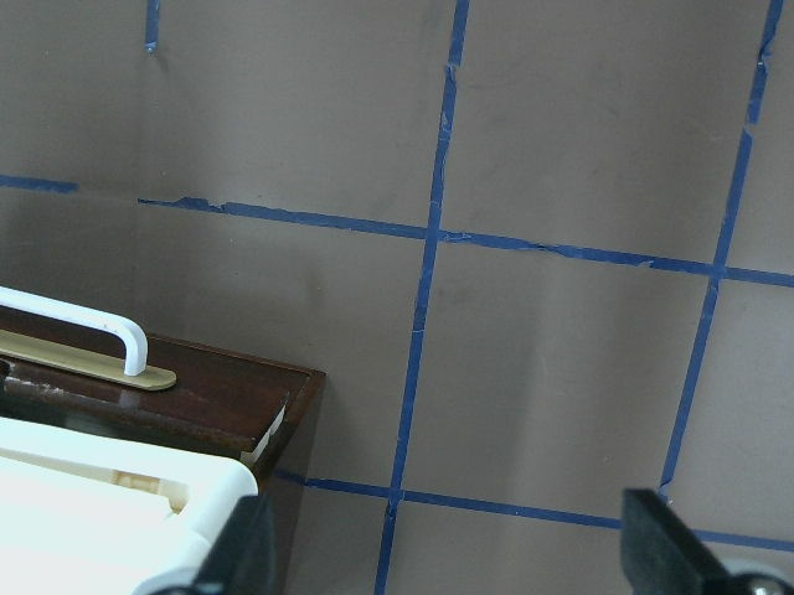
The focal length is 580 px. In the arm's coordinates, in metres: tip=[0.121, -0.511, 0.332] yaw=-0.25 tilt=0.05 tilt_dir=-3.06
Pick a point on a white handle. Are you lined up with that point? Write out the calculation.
White handle: at (122, 327)
Spot straight below the gripper: (431, 316)
Gap right in the picture: about -0.183 m
Gap up in the picture: about 0.021 m
Picture right, in the arm's axes = (cos(yaw), sin(yaw)) = (cos(-0.25), sin(-0.25)) = (0.969, -0.247)
Picture up, in the arm's axes = (-sin(yaw), cos(yaw)) = (0.247, 0.969)
Move = gap right * picture right + gap up * picture up = -0.183 * (0.969, -0.247) + 0.021 * (0.247, 0.969) = (-0.172, 0.066) m
Goal = tip + move = (0.121, -0.511) + (-0.172, 0.066) = (-0.051, -0.445) m
Length of the move = sqrt((-0.172)^2 + 0.066^2) = 0.184 m
Lined up (within 0.02 m)? 0.184 >= 0.02, so no
